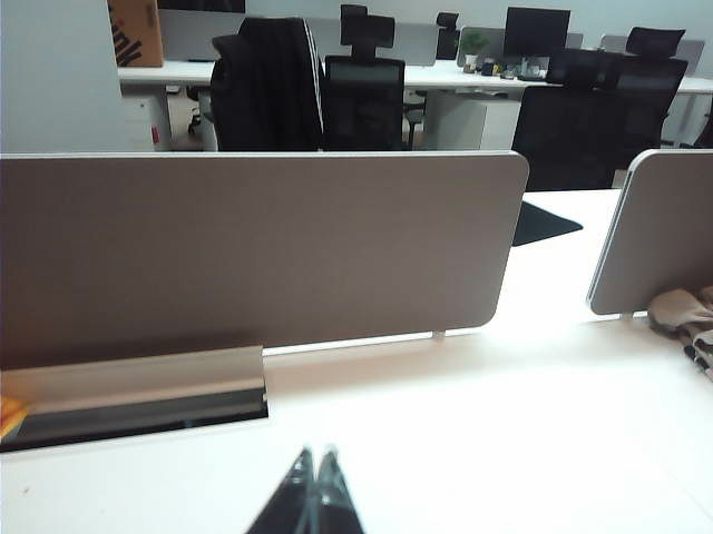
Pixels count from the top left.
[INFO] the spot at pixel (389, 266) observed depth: 81.5 centimeters
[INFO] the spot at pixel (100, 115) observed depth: 226.6 centimeters
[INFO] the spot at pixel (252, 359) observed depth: 79.4 centimeters
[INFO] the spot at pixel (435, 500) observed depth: 62.9 centimeters
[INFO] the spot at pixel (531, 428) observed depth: 74.5 centimeters
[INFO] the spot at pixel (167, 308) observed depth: 75.6 centimeters
